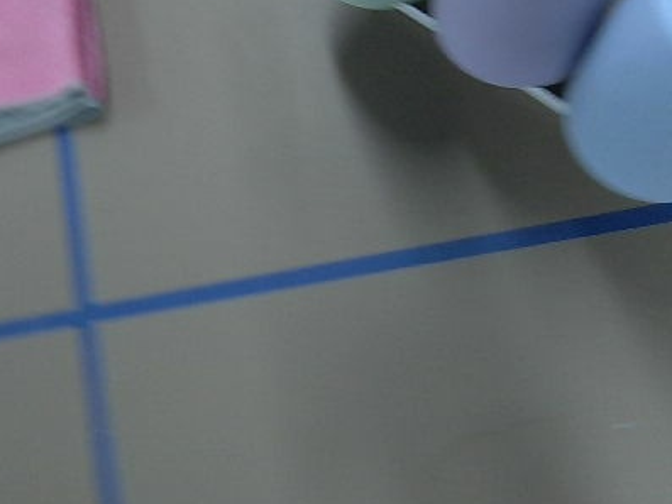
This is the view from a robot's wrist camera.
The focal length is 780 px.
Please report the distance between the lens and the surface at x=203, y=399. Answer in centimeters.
43
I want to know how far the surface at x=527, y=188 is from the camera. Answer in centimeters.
40
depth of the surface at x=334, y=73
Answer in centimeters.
43
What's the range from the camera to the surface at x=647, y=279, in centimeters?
38
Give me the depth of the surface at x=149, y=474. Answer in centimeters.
43
